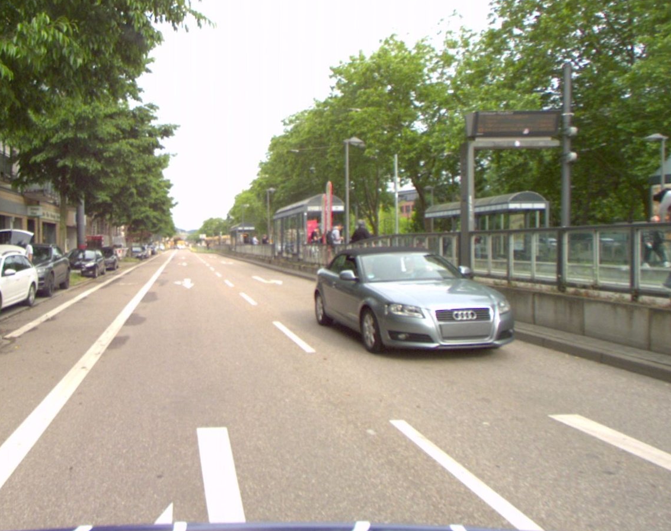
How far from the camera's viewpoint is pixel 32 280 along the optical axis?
1263cm

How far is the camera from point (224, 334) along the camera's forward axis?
9.86m

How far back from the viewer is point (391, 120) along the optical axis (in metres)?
44.4

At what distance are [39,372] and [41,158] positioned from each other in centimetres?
1506

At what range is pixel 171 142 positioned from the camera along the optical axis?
22.7 meters

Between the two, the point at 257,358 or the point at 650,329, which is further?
the point at 257,358

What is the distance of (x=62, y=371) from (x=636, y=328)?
708cm

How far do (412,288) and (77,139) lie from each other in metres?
17.5

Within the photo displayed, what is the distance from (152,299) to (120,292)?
9.14ft

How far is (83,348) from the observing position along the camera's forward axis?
8.20m

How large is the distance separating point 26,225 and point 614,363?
28.3 meters

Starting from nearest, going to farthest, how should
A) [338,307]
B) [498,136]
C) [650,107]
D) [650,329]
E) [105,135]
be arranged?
[650,329] → [338,307] → [498,136] → [105,135] → [650,107]

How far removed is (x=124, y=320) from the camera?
11.3m

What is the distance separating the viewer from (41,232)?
30.0m

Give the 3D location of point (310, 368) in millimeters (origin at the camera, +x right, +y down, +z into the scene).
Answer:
(-423, 1356, 7315)

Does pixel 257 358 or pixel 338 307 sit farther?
pixel 338 307

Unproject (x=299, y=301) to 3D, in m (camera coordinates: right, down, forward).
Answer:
(-1.17, 0.97, 14.97)

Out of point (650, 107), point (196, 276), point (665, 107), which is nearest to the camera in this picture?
point (196, 276)

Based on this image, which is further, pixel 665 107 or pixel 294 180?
pixel 294 180

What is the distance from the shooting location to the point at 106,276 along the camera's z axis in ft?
85.6

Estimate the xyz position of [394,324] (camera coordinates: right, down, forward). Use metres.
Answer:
(0.63, 0.76, 7.51)

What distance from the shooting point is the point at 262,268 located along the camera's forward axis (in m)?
30.9

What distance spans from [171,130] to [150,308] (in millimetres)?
11586
